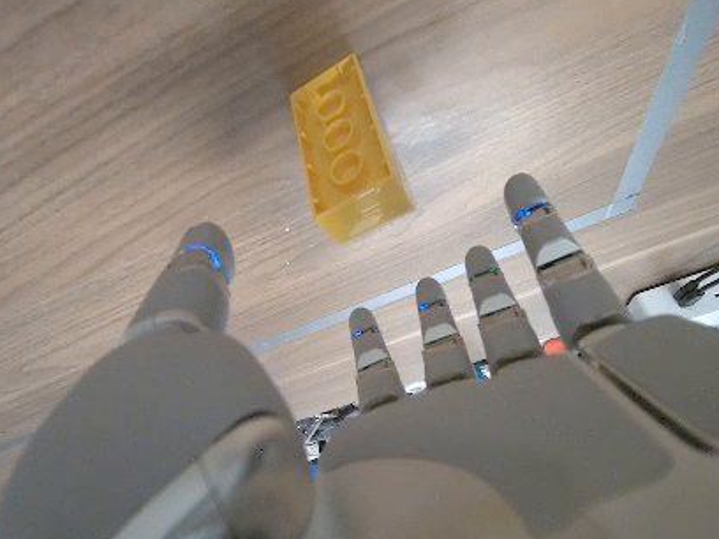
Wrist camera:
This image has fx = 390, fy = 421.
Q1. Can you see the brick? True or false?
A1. true

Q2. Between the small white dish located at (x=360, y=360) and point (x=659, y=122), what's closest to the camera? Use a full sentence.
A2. I can't answer that: there isn't a small white dish in the photo.

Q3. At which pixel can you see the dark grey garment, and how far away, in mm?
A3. This photo doesn't show any dark grey garment.

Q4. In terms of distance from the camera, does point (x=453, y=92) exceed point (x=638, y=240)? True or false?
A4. false

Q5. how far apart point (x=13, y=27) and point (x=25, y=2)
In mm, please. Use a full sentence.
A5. Between point (x=13, y=27) and point (x=25, y=2), the distance is 10 mm.

